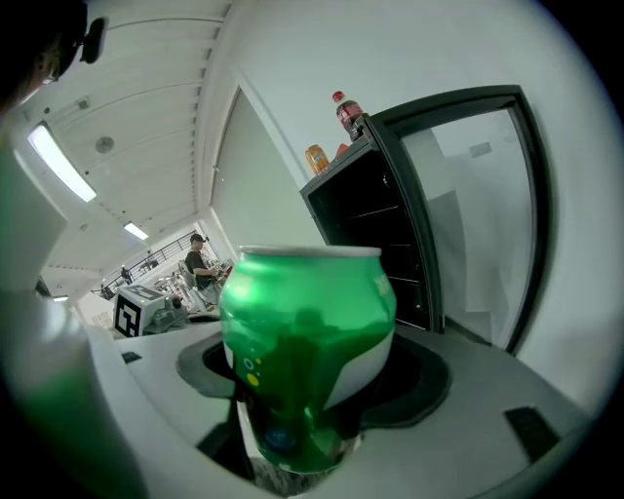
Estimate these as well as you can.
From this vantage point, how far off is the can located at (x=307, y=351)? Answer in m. 0.071
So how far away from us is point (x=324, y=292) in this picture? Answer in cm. 7.6
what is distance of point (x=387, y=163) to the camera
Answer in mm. 183
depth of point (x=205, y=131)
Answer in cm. 142.3
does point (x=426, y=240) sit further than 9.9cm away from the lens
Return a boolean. true
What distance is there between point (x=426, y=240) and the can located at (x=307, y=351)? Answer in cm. 23.6
